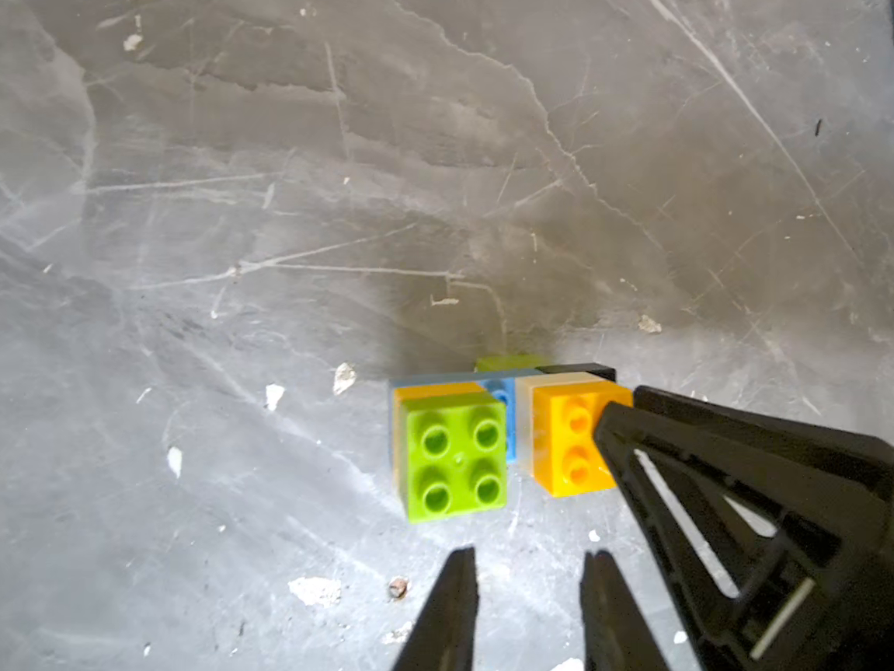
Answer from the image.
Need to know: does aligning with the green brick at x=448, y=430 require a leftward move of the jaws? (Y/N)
Y
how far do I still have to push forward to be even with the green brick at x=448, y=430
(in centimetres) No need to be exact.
5
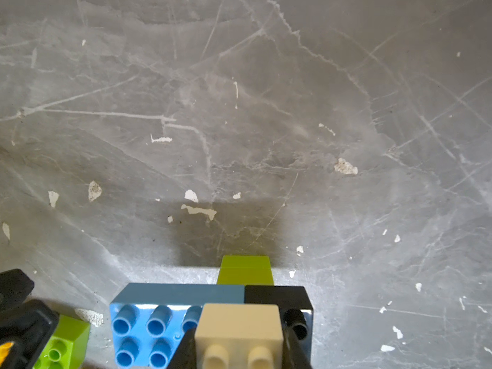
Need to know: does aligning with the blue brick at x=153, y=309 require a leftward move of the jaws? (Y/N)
Y
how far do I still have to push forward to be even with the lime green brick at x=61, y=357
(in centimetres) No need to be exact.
4
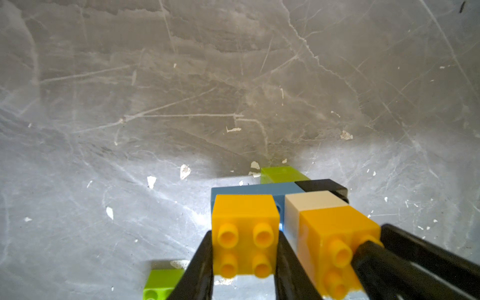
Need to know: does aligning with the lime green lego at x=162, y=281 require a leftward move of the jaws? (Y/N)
Y
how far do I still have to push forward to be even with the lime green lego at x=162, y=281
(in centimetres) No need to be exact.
2
